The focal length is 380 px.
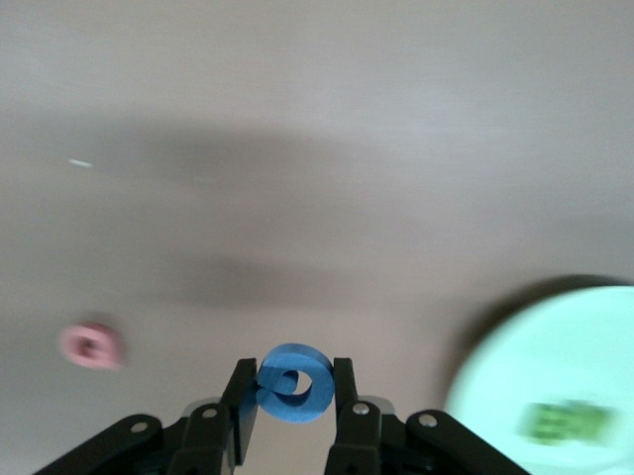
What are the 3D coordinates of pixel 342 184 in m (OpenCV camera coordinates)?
(0.015, -0.035, 0.249)

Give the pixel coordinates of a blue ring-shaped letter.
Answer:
(292, 382)

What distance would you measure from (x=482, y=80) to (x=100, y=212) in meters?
0.26

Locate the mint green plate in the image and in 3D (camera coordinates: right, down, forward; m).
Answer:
(555, 386), at (0.173, 0.108, 0.279)

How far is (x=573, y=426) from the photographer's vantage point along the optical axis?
285 mm

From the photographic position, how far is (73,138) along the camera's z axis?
0.801 feet

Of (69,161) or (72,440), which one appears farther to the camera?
(72,440)

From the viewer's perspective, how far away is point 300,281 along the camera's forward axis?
0.27m

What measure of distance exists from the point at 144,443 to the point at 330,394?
0.07 meters

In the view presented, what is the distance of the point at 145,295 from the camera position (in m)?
0.27

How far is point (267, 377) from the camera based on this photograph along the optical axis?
149mm

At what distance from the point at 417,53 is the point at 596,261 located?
7.26 inches

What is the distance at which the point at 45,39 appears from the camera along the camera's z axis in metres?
0.23

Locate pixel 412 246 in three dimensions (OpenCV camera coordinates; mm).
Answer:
(63, 5, 259)

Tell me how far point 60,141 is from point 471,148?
10.34 inches

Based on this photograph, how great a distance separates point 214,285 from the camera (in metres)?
0.27

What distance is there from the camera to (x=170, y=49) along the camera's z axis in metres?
0.23

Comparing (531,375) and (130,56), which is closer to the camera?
(130,56)

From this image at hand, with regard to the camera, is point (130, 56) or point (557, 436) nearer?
point (130, 56)
